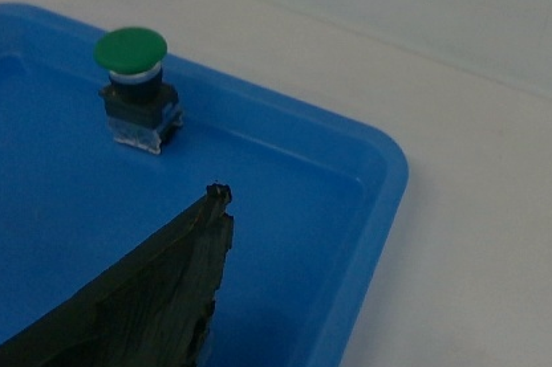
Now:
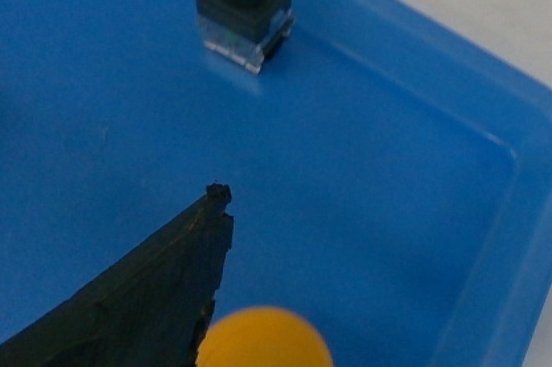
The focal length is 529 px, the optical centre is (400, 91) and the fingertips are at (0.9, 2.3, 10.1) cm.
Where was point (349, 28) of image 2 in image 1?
[228, 113]
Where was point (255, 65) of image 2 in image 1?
[155, 148]
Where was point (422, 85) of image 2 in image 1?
[286, 145]
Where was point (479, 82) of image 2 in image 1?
[324, 133]
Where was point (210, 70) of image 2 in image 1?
[121, 158]
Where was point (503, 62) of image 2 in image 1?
[340, 116]
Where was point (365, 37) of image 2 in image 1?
[240, 117]
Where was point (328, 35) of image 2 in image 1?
[212, 121]
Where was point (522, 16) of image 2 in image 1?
[363, 87]
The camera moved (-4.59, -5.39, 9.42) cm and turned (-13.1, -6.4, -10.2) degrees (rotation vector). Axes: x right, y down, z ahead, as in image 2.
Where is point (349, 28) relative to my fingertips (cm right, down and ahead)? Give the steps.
In image 1: (228, 113)
Lens distortion: small
Without the rotation = (228, 113) rotated by (13.1, 6.4, 10.2) degrees = (298, -33)
Disparity in y = -33 - 28 = -61 px
Pixels from centre = -33 - 91 = -124 px
Depth = (focal length * move down - pixels from centre * move ahead) / disparity = (529 * (-5.39) - (-124) * 9.42) / (-61) = (-2851.31 - (-1168.08)) / (-61) = -1683.23 / (-61) = 27.6 cm
Right of the camera = (x - centre x) * depth / focal length = (349 - 400) * 27.6 / 529 = -2.7 cm
Down from the camera = (y - centre y) * depth / focal length = (28 - 91) * 27.6 / 529 = -3.3 cm
Offset = (right, down, depth) - fingertips = (-2.7, -3.3, 27.6) - (0.9, 2.3, 10.1) = (-3.6, -5.6, 17.5) cm
Between the fingers? no
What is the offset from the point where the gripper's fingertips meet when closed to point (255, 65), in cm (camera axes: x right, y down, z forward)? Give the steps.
In image 1: (155, 148)
Lens distortion: small
Without the rotation = (155, 148) rotated by (13.1, 6.4, 10.2) degrees = (226, -11)
Disparity in y = -11 - 65 = -76 px
Pixels from centre = -11 - 91 = -102 px
Depth = (focal length * move down - pixels from centre * move ahead) / disparity = (529 * (-5.39) - (-102) * 9.42) / (-76) = (-2851.31 - (-960.84)) / (-76) = -1890.47 / (-76) = 24.9 cm
Right of the camera = (x - centre x) * depth / focal length = (255 - 400) * 24.9 / 529 = -6.8 cm
Down from the camera = (y - centre y) * depth / focal length = (65 - 91) * 24.9 / 529 = -1.2 cm
Offset = (right, down, depth) - fingertips = (-6.8, -1.2, 24.9) - (0.9, 2.3, 10.1) = (-7.7, -3.5, 14.8) cm
Between the fingers? no
